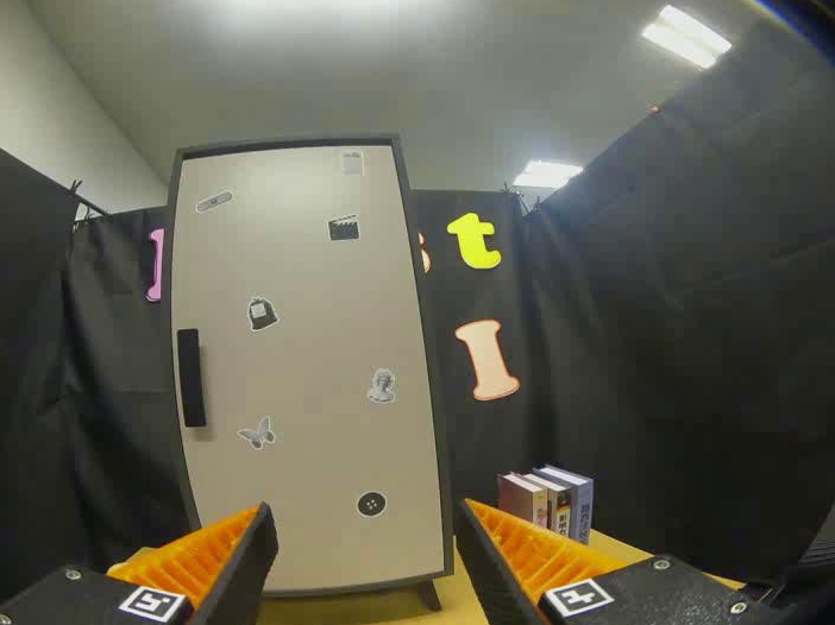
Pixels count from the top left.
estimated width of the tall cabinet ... 33 cm
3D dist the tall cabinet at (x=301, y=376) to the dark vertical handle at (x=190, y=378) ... 14 cm
